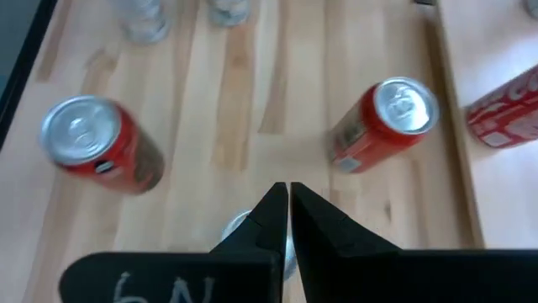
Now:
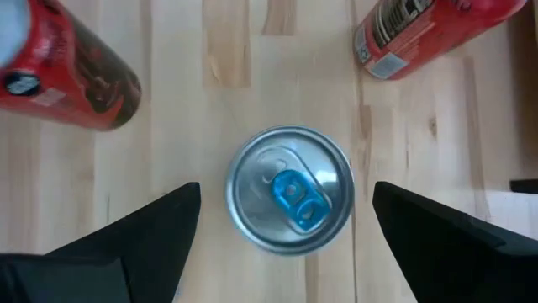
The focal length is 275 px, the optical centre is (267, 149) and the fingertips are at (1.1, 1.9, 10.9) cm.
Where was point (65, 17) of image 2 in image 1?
[136, 127]
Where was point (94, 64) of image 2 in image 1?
[142, 153]
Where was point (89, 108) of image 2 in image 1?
[131, 181]
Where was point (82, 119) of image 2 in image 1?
[123, 187]
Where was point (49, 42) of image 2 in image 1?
[124, 143]
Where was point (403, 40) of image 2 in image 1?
[354, 149]
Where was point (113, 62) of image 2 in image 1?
[152, 151]
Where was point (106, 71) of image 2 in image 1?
[148, 157]
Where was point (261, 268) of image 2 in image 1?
out of view
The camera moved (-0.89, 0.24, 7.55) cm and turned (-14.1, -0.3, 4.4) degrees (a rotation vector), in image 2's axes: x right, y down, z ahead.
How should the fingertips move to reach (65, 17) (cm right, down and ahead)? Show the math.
In image 1: (136, 127)
Lens distortion: small
Without the rotation = (136, 127) rotated by (14.1, 0.3, -4.4) degrees = (128, 67)
Shift in x = 128 - 65 = 63 px
Pixels from centre = 128 - 267 = -139 px
Depth = (focal length * move right - pixels from centre * move ahead) / shift = (275 * (-0.89) - (-139) * 7.55) / 63 = (-244.75 - (-1049.45)) / 63 = 804.7 / 63 = 12.8 cm
Right of the camera ≈ -9.6 cm
Down from the camera ≈ -6.3 cm
From the fingertips = (right, down, depth) - fingertips = (-9.6, -6.3, 12.8) - (1.1, 1.9, 10.9) = (-10.7, -8.2, 1.9) cm
Between the fingers? no
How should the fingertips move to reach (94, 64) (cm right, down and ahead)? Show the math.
In image 1: (142, 153)
Lens distortion: small
Without the rotation = (142, 153) rotated by (14.1, 0.3, -4.4) degrees = (139, 94)
Shift in x = 139 - 94 = 45 px
Pixels from centre = 139 - 267 = -128 px
Depth = (focal length * move right - pixels from centre * move ahead) / shift = (275 * (-0.89) - (-128) * 7.55) / 45 = (-244.75 - (-966.4)) / 45 = 721.65 / 45 = 16.0 cm
Right of the camera = (x - centre x) * depth / focal length = (94 - 267) * 16.0 / 275 = -10.1 cm
Down from the camera = (y - centre y) * depth / focal length = (64 - 149) * 16.0 / 275 = -4.9 cm
From the fingertips = (right, down, depth) - fingertips = (-10.1, -4.9, 16.0) - (1.1, 1.9, 10.9) = (-11.2, -6.8, 5.1) cm
Between the fingers? no
